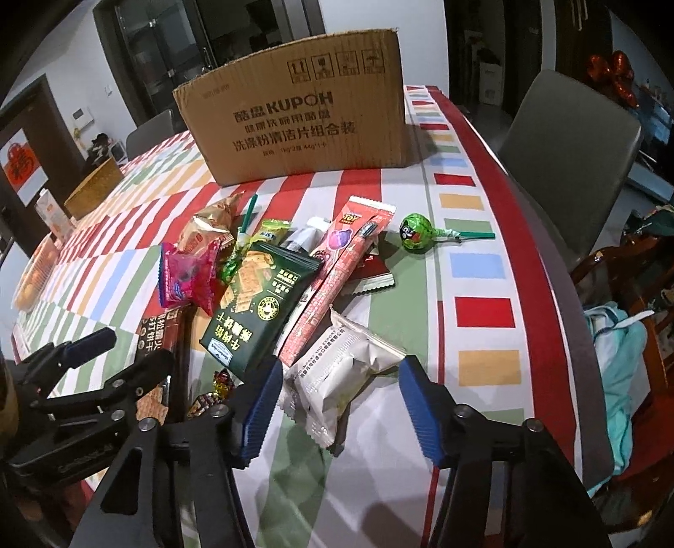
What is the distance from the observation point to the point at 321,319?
0.151m

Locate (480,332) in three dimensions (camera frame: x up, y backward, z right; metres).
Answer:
(-0.026, -0.140, 0.085)

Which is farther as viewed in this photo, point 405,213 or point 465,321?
point 405,213

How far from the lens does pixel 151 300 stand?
0.204 m

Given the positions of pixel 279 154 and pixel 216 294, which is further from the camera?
pixel 279 154

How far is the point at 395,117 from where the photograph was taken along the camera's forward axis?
19.4cm

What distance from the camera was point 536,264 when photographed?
15.7 centimetres

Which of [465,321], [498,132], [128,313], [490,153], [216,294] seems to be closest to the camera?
[465,321]

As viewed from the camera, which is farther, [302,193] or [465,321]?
[302,193]

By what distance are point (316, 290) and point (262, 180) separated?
20.0 cm

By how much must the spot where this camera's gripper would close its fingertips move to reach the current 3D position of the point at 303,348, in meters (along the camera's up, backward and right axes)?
(0.003, -0.017, -0.023)

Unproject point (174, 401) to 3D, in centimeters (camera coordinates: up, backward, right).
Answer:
(-7.3, -13.4, -11.0)

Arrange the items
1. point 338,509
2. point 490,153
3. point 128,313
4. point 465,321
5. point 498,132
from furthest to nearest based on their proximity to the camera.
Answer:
point 498,132, point 490,153, point 128,313, point 465,321, point 338,509

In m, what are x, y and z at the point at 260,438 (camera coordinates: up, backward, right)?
(-0.053, -0.080, -0.029)

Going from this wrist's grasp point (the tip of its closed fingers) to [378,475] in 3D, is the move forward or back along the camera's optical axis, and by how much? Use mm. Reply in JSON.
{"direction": "back", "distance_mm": 23}

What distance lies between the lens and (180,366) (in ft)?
0.502

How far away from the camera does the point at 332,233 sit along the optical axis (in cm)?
16.6

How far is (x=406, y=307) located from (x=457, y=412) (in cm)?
9.0

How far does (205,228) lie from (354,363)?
16.5cm

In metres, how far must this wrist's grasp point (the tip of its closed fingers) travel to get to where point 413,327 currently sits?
0.050

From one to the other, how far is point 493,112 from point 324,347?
11.019ft

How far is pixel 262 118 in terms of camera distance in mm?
207

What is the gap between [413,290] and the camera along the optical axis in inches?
6.51

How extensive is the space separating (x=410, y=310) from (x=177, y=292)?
169 mm

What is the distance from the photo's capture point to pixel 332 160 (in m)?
0.248

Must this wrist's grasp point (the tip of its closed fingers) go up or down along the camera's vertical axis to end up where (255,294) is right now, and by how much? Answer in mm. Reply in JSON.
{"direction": "up", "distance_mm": 34}

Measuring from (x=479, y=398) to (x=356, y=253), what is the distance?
111mm
